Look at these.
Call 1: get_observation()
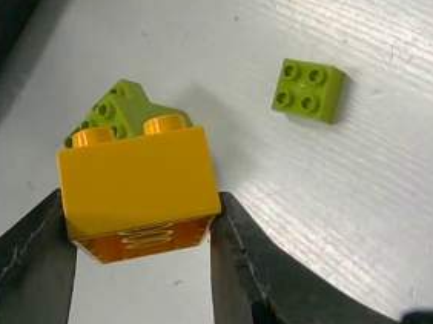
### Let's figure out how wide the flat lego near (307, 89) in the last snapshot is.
3.7 cm

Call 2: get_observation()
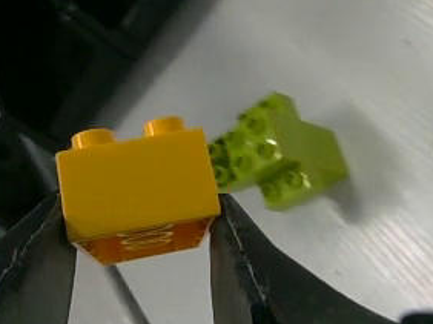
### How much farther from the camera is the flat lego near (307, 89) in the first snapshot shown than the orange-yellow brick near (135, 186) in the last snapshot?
22.3 cm

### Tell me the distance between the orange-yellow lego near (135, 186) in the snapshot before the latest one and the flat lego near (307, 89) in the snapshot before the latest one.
24.0 cm

